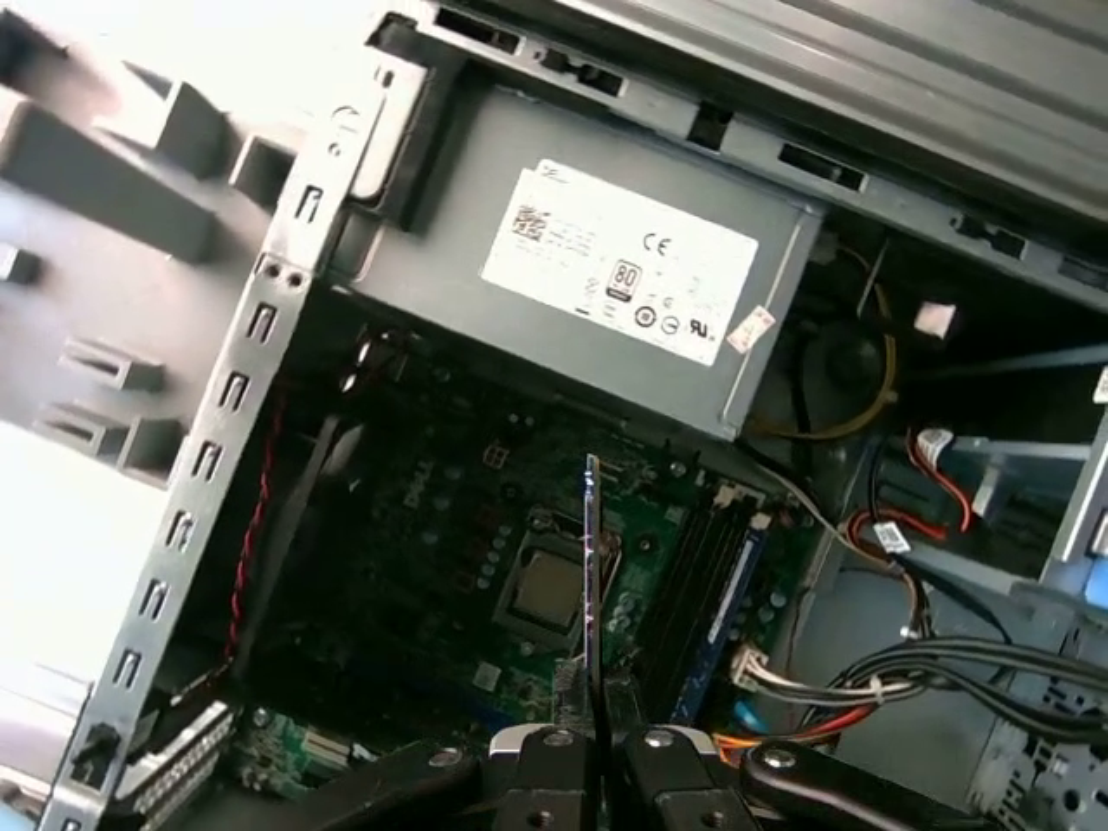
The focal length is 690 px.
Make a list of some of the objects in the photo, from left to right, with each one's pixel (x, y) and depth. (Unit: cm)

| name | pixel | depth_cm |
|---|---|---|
| gray plastic panel | [122, 329] | 36.6 |
| red wire | [248, 547] | 21.0 |
| metal computer case | [264, 322] | 20.2 |
| gray plastic panel | [431, 274] | 21.6 |
| green motherboard | [435, 592] | 35.7 |
| gray power supply | [648, 274] | 21.5 |
| white cable connector | [747, 658] | 33.5 |
| red wire | [857, 714] | 30.3 |
| black cable bundle | [934, 662] | 29.7 |

